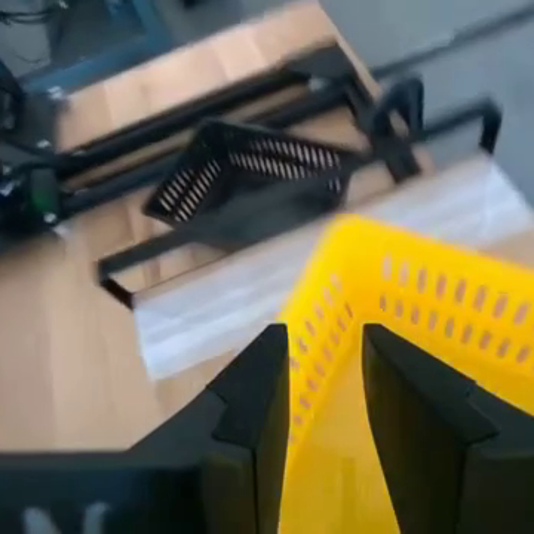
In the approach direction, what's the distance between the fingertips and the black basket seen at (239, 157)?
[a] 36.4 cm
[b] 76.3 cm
a
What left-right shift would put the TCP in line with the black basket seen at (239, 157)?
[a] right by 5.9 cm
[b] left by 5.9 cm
b
